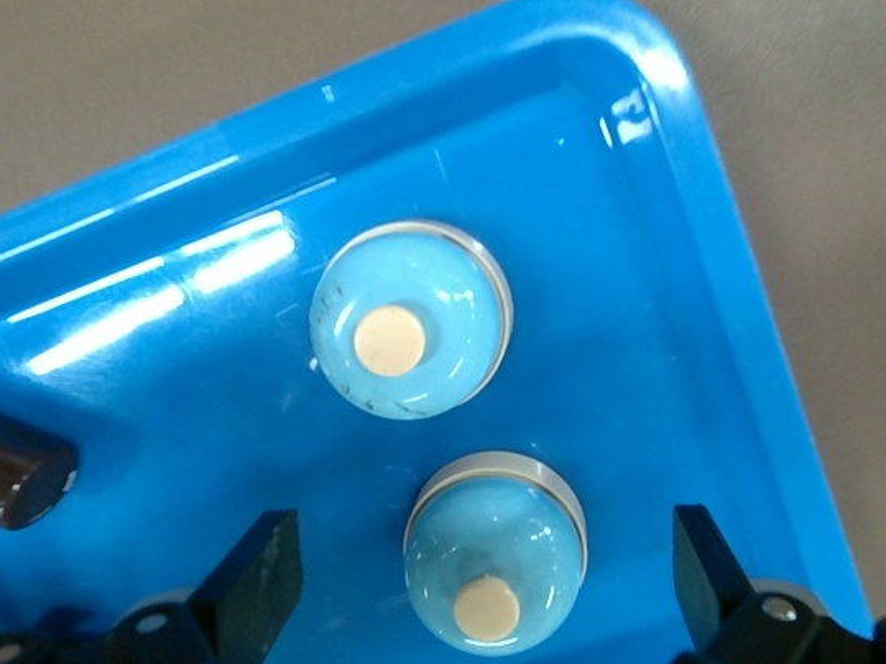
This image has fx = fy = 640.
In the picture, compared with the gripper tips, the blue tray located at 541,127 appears higher.
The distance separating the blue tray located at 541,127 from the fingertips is 12.2 centimeters.
